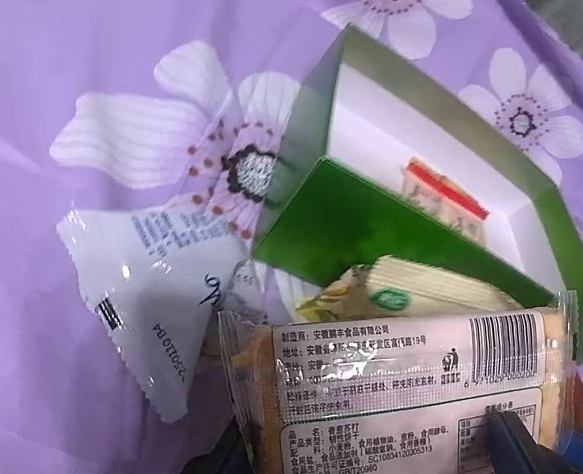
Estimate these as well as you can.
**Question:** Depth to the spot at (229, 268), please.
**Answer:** 13.3 centimetres.

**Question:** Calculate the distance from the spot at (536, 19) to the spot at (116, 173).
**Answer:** 58.5 centimetres.

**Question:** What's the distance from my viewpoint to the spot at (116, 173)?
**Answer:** 18.4 centimetres.

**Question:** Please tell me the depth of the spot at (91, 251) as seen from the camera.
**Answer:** 12.2 centimetres.

